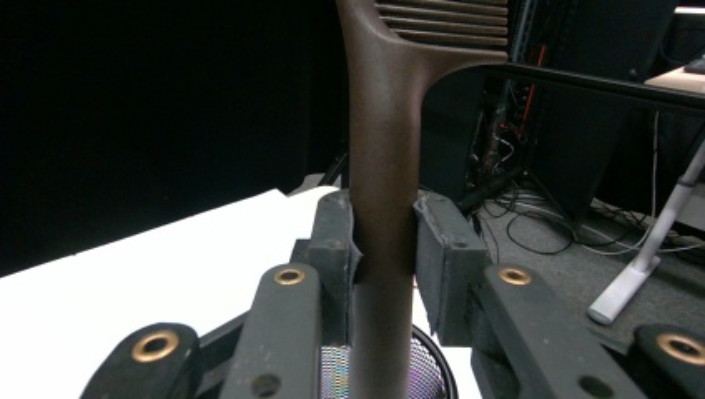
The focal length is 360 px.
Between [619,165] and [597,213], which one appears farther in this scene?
[597,213]

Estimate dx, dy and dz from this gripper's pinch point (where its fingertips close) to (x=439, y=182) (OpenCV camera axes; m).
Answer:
(0.408, -0.093, 1.583)

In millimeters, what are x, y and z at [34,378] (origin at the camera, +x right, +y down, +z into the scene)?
(-231, 130, 262)

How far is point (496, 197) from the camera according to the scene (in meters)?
1.845

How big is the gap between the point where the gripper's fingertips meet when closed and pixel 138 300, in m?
0.311

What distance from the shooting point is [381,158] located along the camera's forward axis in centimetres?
7.8

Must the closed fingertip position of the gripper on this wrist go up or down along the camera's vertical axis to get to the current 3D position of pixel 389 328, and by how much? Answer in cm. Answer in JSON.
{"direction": "down", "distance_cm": 2.3}

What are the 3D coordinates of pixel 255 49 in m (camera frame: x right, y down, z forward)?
(-0.203, -0.321, 0.763)

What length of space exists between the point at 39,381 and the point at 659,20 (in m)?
1.518

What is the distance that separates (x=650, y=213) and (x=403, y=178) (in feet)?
6.069

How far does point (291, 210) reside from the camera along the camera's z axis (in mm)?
480

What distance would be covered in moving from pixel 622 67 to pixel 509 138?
657 mm

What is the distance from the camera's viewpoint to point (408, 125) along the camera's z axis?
0.079m

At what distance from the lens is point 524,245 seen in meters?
1.505

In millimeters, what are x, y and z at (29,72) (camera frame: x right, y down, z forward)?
(-466, -185, 519)

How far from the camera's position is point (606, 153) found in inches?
49.41

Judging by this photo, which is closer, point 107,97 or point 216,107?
point 107,97

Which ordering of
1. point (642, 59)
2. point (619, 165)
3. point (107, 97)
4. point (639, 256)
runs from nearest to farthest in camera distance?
point (107, 97) < point (642, 59) < point (639, 256) < point (619, 165)

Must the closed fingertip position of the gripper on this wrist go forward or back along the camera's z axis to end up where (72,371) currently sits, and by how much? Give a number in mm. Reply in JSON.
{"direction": "forward", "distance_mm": 155}

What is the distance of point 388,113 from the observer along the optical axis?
7.8 centimetres

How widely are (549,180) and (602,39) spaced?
596 mm

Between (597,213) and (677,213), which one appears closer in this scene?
(677,213)

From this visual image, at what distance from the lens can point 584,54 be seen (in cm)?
138.4

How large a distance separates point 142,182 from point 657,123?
5.391 ft

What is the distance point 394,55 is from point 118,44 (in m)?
0.675

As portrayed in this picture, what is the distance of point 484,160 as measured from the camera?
171.1cm

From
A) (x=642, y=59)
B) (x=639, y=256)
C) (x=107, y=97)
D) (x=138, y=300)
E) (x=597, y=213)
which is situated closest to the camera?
(x=138, y=300)
